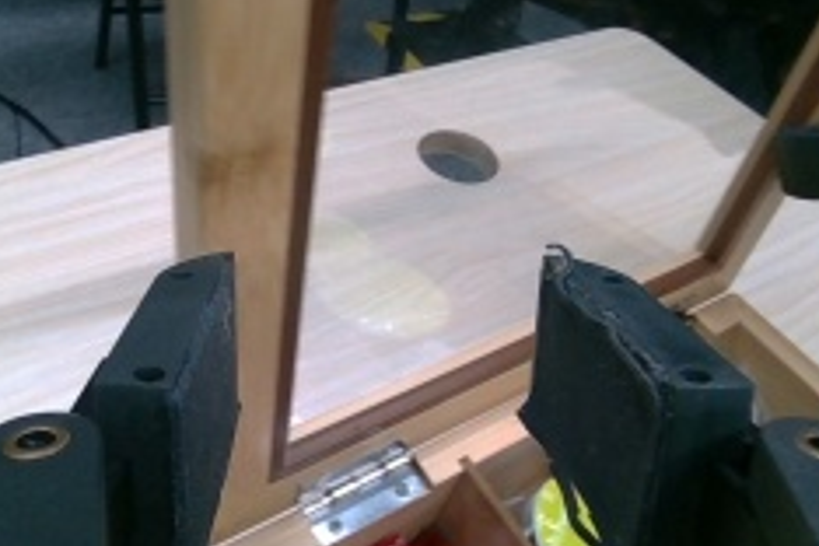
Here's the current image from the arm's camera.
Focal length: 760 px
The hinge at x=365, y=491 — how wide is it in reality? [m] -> 0.017
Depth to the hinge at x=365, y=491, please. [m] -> 0.218
